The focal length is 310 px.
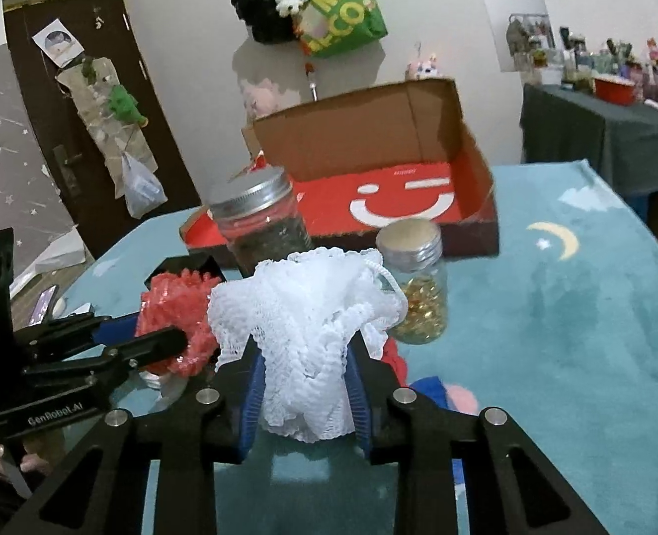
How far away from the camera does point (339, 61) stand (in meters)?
1.10

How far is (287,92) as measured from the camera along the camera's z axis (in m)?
1.24

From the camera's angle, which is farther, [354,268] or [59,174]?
[59,174]

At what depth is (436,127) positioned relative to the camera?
0.42 m

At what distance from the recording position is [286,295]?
0.12 meters

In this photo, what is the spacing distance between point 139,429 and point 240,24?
1578mm

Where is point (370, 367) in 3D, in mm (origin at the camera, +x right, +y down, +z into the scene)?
(13, 30, 90)

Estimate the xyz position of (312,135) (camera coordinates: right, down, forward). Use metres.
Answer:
(-0.025, -0.223, 0.488)

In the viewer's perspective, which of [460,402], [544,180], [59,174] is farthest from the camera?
[59,174]

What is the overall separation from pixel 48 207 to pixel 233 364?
1.34m

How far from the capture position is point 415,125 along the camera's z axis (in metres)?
0.43

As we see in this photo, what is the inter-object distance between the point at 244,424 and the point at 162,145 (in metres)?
1.82

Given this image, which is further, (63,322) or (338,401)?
(63,322)

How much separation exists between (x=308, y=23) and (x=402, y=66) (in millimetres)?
421

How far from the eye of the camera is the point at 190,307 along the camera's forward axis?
0.551 feet

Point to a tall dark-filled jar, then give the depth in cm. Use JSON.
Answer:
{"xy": [264, 227], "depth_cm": 18.3}

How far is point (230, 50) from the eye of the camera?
1.15 m

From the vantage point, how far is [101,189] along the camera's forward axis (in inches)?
43.89
